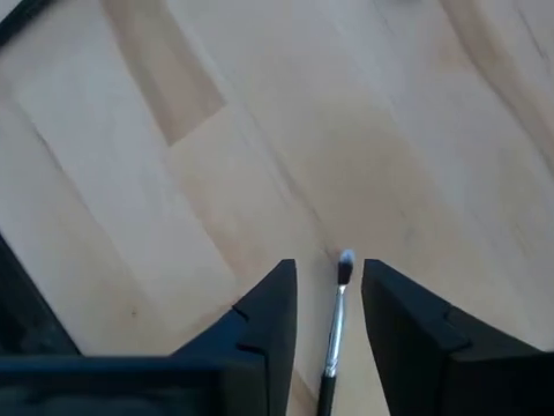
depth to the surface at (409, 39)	129 millimetres
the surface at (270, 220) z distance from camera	153 millimetres
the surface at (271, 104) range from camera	145 millimetres
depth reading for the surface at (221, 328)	65 millimetres
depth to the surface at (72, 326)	187 millimetres
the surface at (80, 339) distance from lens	187 millimetres
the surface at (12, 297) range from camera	188 millimetres
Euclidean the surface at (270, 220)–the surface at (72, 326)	116 millimetres
